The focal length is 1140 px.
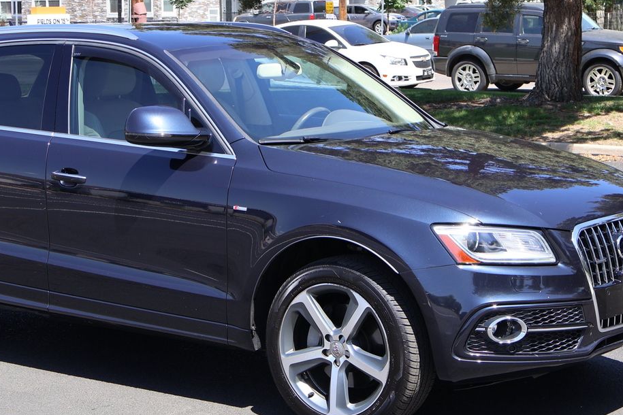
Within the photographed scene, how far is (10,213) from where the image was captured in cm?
595

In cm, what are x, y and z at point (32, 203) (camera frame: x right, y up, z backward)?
(-144, 2, -586)

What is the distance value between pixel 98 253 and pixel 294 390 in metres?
1.26

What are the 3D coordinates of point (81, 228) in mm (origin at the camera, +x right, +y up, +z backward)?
(-1157, -105, -5709)

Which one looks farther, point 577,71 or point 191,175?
point 577,71

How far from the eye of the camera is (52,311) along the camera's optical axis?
5.91 metres

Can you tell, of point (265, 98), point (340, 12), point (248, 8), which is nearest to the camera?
point (265, 98)

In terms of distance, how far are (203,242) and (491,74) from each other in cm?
1943

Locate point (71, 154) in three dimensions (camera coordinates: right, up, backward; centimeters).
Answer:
(-122, 27, -578)

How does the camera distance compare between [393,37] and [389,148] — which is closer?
[389,148]

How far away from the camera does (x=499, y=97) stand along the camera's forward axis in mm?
21287

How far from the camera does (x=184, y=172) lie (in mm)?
5428

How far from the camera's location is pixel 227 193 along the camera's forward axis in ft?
17.3

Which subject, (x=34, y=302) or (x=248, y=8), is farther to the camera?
(x=248, y=8)

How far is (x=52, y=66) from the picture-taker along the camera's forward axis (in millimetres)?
6020

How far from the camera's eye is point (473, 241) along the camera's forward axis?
4.73m

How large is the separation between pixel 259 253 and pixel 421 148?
0.98m

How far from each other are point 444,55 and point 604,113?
7.21m

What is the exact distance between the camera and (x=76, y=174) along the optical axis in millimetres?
5718

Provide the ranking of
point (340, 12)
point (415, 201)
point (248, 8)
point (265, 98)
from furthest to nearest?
point (340, 12)
point (248, 8)
point (265, 98)
point (415, 201)

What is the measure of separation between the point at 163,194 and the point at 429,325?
1.48 metres

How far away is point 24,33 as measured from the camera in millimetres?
6253

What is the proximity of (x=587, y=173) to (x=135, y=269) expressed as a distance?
7.30ft
